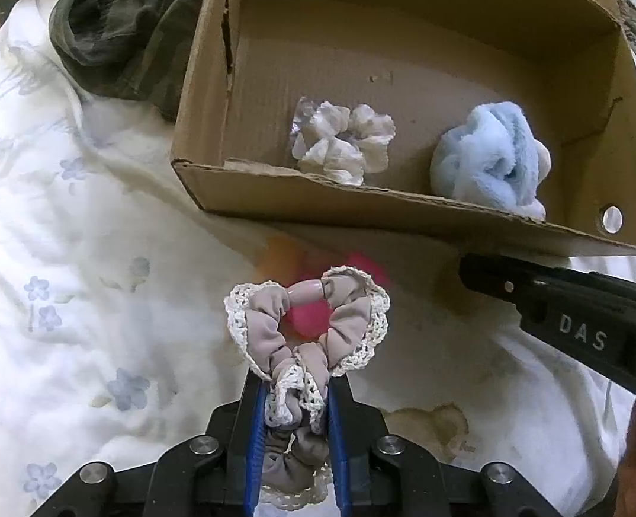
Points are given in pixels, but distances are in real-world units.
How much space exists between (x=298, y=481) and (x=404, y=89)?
238 mm

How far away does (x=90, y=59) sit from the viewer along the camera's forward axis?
0.568ft

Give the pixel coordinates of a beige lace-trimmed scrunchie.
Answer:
(309, 325)

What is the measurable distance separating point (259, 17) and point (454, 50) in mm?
151

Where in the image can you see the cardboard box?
(418, 213)

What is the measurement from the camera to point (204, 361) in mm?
164

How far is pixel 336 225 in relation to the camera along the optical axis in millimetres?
196

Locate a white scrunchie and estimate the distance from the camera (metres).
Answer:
[344, 142], 0.175 metres

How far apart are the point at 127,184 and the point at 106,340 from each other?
86 mm

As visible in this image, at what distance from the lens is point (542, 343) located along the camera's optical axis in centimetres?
21.1

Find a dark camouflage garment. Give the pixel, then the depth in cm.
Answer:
[128, 30], 17.6 cm

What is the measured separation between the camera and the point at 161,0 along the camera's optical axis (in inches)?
7.04

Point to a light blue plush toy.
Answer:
(491,163)

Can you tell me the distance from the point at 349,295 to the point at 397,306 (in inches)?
3.15

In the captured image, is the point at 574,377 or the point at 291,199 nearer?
the point at 291,199

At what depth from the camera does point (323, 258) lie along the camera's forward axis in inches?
7.59

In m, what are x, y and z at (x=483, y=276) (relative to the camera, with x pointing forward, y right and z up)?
(0.172, 0.084, -0.008)

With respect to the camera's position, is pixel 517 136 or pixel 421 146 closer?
pixel 517 136

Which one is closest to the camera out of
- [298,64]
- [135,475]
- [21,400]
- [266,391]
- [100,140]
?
[135,475]

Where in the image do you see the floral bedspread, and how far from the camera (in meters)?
[62, 290], 0.157 meters

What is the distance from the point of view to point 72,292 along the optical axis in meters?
0.158

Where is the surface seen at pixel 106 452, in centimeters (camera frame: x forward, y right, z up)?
(13.7, -10.2, -9.3)

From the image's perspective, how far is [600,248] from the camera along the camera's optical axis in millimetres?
167
